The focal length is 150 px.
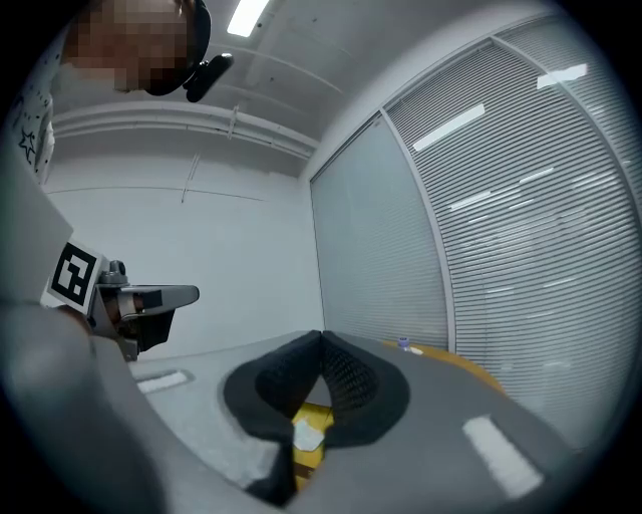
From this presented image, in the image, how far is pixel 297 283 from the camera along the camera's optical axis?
1.594 meters

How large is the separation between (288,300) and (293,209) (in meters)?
1.110

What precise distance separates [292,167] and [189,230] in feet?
5.412

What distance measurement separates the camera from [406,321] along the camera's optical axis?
79.2cm

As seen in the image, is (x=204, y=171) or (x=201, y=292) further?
(x=204, y=171)

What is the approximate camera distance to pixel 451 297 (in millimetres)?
593

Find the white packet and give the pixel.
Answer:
(307,434)

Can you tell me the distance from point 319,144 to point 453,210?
1.725 m

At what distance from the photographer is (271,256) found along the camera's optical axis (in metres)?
1.536

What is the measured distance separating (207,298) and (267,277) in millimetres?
589

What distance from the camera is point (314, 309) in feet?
5.048

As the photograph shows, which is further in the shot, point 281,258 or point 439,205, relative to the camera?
point 281,258

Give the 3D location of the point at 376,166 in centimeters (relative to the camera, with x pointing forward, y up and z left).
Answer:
(101.6, 67.0, -40.9)

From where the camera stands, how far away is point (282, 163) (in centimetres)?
201.1

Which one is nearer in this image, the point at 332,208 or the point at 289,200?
the point at 332,208

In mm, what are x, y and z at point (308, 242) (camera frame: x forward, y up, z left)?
(1717, 140, 160)

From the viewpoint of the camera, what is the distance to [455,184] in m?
0.593

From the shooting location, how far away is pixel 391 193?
921mm
